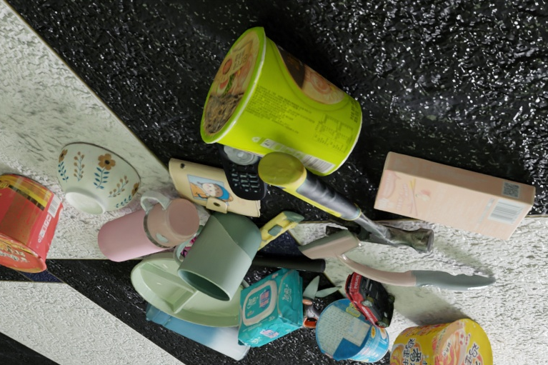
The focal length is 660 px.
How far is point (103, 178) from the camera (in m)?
0.859
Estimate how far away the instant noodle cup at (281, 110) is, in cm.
60.9
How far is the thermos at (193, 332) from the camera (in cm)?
129.7
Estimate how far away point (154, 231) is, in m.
0.896
